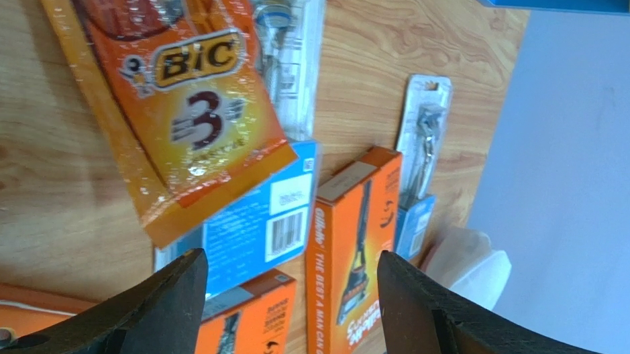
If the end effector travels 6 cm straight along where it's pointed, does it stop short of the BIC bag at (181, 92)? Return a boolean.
False
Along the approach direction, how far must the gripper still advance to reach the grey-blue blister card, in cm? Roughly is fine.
6 cm
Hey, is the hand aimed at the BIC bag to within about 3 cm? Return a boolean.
False
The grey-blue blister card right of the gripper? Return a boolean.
False
